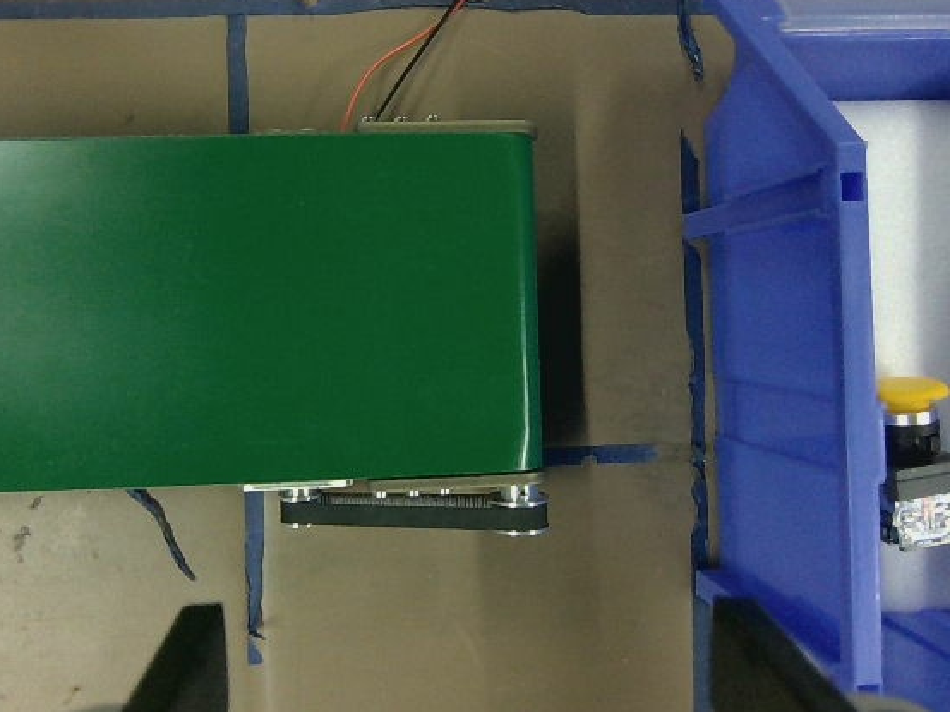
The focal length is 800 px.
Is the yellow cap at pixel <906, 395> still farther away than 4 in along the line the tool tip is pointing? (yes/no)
Yes
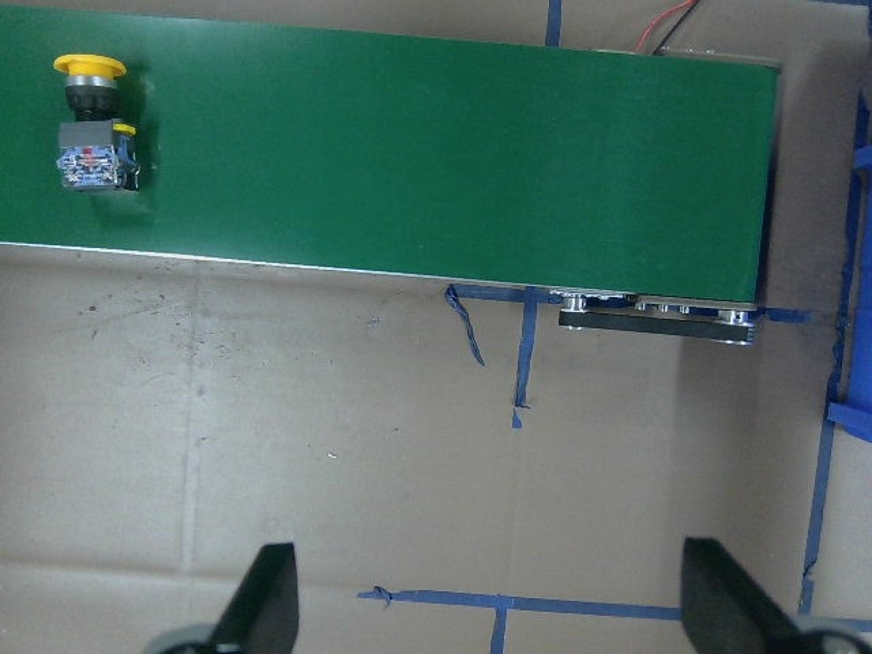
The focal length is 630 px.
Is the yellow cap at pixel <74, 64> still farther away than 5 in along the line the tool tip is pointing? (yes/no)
Yes
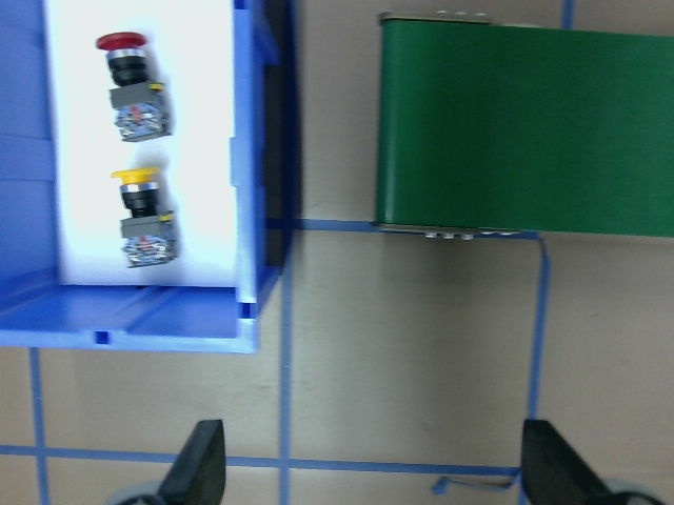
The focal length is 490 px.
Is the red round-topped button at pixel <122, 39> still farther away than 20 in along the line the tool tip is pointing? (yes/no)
No
